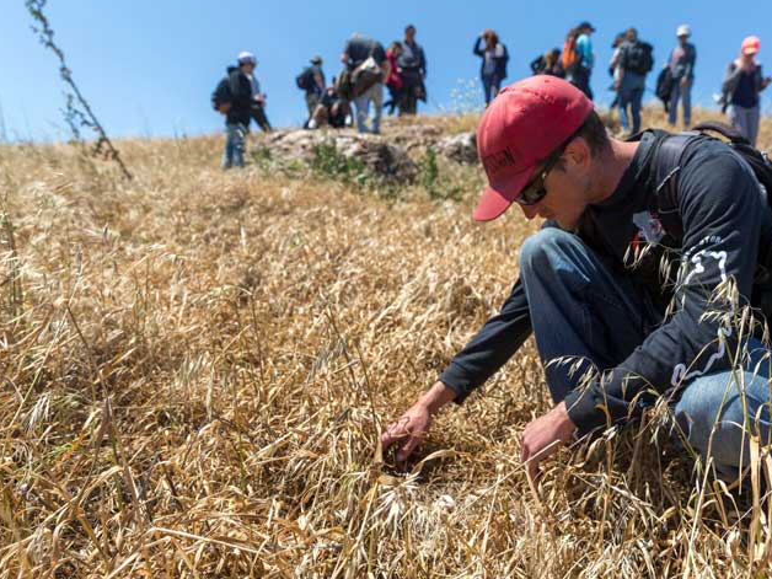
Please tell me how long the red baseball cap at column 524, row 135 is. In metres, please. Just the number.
0.295

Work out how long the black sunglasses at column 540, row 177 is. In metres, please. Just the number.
0.183

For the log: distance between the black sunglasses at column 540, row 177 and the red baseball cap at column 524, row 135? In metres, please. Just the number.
0.086

